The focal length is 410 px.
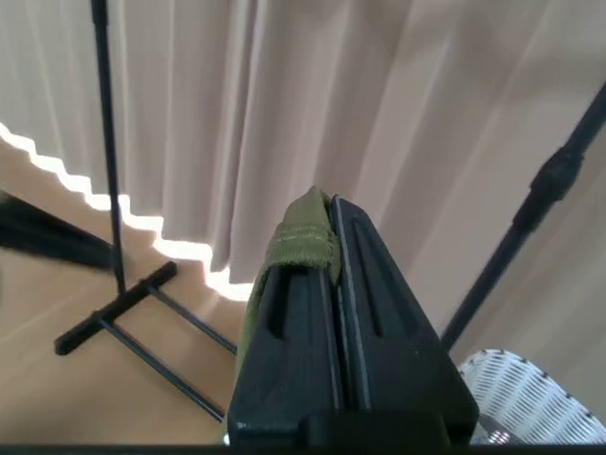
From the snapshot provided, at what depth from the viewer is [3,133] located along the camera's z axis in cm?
138.8

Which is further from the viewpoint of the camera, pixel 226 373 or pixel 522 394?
pixel 226 373

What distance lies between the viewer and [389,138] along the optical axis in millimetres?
786

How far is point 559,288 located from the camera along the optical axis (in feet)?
2.61

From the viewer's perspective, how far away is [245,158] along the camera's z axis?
0.94 metres

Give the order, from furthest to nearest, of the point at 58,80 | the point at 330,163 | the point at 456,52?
the point at 58,80 → the point at 330,163 → the point at 456,52

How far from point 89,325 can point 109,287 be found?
0.14m

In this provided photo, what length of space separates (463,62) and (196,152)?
62.7cm

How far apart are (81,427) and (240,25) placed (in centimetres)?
87.6

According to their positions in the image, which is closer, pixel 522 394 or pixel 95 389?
pixel 522 394

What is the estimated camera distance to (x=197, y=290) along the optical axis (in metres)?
1.15

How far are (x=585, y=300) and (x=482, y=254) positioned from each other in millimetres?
206

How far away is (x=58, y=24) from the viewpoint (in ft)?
3.32

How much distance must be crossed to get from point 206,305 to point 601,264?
89.7 cm

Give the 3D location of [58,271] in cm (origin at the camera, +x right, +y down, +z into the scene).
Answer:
(-66.6, 11.9, 109.7)

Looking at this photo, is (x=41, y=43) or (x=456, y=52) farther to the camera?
(x=41, y=43)

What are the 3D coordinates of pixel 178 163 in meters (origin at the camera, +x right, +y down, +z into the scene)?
(-0.319, -0.163, 1.043)

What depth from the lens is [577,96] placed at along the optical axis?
605mm

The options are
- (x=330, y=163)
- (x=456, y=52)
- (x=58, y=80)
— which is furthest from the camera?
(x=58, y=80)

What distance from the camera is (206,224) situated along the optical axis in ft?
3.71

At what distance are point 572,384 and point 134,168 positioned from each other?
119.3 centimetres

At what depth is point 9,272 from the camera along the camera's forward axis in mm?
1067

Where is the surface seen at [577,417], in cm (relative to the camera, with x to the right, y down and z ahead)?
(41.2, 28.5, 61.5)
